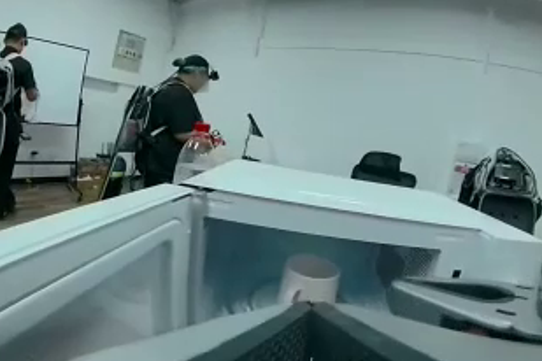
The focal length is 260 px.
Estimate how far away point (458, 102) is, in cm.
227.9
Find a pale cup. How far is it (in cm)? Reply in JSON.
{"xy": [309, 283], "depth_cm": 34.1}
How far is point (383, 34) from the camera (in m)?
2.545
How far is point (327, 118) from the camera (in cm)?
283.3
